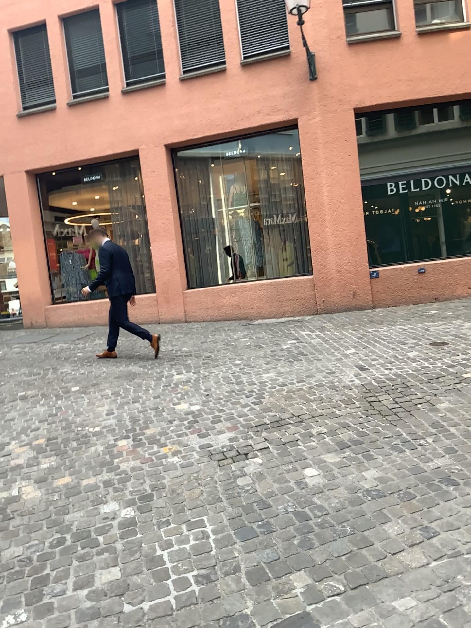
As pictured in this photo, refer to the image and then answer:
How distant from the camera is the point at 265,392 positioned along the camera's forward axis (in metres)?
4.66

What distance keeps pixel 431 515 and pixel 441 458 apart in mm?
605

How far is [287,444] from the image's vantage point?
3.51 m

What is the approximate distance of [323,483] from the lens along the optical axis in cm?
291

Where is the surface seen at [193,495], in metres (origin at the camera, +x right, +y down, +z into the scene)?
(-0.23, 1.07, 2.95)

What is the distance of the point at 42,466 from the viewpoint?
3.58m

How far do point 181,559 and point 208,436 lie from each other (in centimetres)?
142

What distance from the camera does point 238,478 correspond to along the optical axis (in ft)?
10.2

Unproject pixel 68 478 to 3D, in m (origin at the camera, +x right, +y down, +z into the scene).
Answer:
(-1.07, 1.10, 3.34)

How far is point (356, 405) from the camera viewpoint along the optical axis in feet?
13.5

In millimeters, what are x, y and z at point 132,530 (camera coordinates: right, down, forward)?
(-523, 1143, 2662)

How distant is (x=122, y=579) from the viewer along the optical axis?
229cm

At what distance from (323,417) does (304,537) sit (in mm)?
1529

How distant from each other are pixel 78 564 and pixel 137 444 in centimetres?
137

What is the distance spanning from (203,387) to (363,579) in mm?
2959

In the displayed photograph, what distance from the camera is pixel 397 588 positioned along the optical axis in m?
2.06

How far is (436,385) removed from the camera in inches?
172
